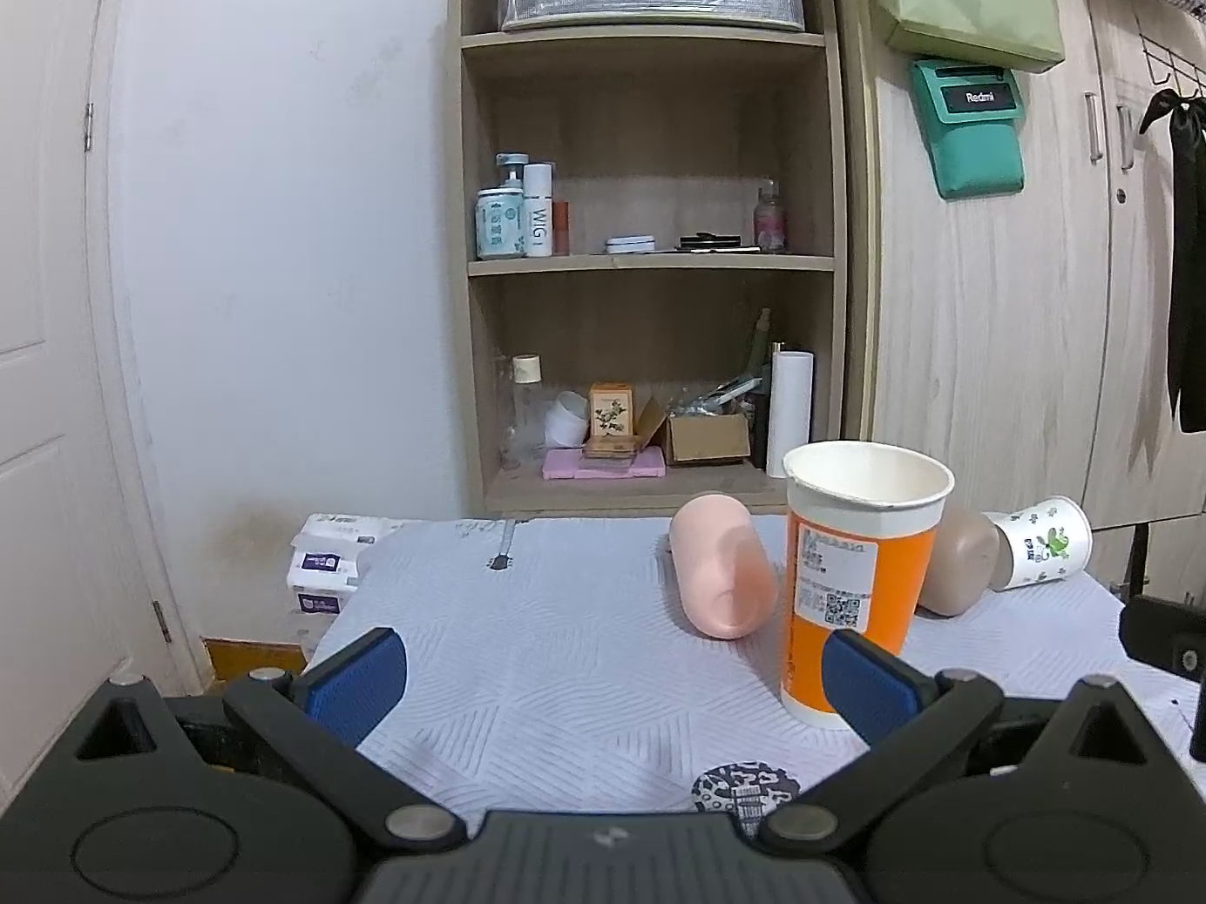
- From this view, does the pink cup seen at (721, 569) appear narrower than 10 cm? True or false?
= true
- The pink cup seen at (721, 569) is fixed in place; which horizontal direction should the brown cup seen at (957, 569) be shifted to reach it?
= left
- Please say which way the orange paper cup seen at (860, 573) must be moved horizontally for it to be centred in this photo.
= left
